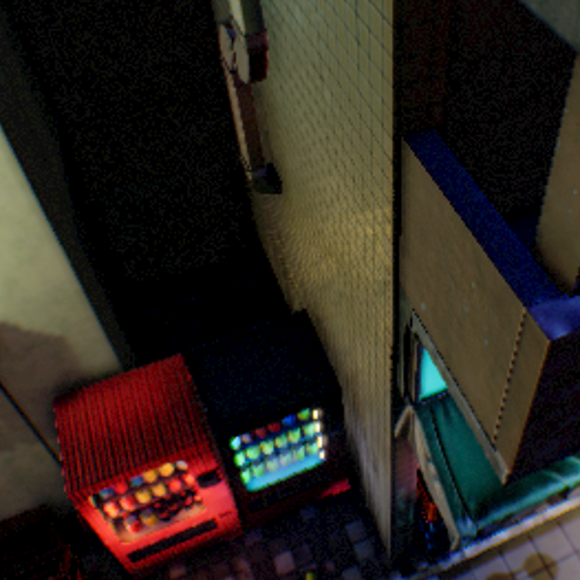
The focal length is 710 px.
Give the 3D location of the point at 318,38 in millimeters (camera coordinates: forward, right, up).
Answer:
(3620, 166, 1335)

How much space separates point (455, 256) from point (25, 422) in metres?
4.88

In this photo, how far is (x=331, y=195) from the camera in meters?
4.52

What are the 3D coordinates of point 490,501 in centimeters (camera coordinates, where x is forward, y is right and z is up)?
(472, 136, -139)

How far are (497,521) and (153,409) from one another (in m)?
2.94

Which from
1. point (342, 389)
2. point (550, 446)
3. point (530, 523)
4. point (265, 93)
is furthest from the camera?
point (530, 523)

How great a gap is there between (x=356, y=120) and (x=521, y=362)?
151cm

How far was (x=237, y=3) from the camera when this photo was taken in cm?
414

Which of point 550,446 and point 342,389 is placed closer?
point 550,446

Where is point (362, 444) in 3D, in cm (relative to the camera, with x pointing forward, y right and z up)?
(662, 72, -139)

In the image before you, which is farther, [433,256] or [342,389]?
[342,389]

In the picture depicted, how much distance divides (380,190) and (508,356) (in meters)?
1.14

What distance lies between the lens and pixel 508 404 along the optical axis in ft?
9.46

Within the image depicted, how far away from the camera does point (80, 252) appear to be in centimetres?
601

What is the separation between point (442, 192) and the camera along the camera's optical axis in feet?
9.17

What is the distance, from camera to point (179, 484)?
6.64m

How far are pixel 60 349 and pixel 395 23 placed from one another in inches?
172

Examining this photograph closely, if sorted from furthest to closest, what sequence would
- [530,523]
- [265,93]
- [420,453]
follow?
[530,523], [265,93], [420,453]

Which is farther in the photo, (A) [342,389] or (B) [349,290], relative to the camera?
(A) [342,389]

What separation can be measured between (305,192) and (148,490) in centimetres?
304

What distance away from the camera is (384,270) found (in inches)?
152

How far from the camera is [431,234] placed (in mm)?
3090

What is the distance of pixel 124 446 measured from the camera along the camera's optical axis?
19.8 ft
